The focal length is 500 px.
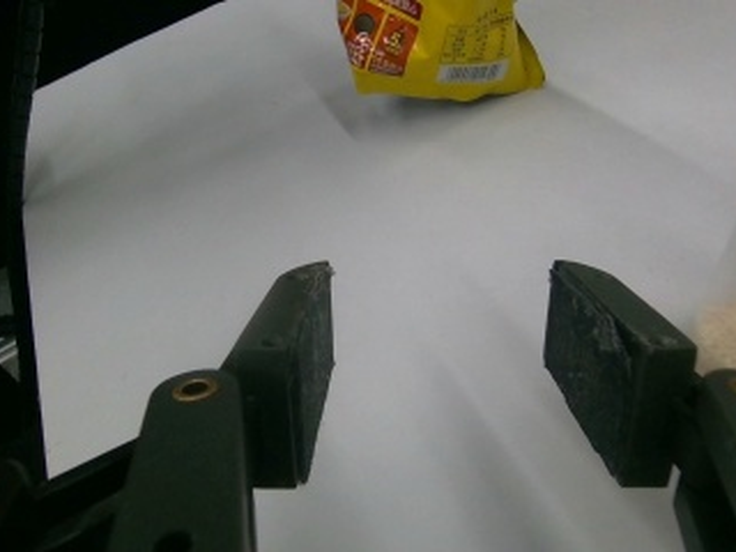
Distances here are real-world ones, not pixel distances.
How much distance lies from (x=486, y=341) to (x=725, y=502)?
113mm

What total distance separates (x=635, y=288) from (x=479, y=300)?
0.180 ft

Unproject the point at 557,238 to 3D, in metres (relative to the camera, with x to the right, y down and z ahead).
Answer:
(0.075, -0.015, 0.193)

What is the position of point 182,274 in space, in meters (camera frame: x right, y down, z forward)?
(-0.087, -0.001, 0.243)

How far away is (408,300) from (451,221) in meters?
0.043

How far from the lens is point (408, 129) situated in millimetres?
263

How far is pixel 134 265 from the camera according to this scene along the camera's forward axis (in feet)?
0.843

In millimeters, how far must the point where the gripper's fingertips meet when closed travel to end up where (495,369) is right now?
66

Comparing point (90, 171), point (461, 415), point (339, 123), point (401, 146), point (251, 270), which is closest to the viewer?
point (461, 415)

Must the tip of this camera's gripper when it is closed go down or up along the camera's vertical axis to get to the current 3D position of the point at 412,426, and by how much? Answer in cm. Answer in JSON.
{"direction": "down", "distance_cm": 4.1}

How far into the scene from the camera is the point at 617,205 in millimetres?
194

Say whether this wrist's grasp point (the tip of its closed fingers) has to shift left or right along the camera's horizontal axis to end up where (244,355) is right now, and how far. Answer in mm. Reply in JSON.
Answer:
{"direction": "left", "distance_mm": 35}

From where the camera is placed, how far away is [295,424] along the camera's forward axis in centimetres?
7.8

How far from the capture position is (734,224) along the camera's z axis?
173 mm

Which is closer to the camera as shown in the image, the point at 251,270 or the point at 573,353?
the point at 573,353

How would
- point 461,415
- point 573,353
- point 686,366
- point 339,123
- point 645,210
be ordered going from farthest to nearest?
point 339,123 → point 645,210 → point 461,415 → point 573,353 → point 686,366

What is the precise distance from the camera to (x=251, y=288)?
8.81 inches

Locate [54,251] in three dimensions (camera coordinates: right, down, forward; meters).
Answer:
(-0.171, -0.013, 0.283)

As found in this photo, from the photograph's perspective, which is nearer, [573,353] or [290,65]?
[573,353]

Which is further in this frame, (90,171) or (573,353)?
(90,171)

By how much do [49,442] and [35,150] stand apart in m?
0.241

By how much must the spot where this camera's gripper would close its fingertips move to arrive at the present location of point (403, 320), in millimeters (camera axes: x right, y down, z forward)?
(-3, 9, 79)

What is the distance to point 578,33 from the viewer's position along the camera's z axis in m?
0.274

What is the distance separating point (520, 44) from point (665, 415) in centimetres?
21.9

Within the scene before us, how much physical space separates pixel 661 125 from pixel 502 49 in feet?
0.263

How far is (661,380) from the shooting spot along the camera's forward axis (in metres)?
0.071

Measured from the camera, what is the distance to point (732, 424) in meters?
0.059
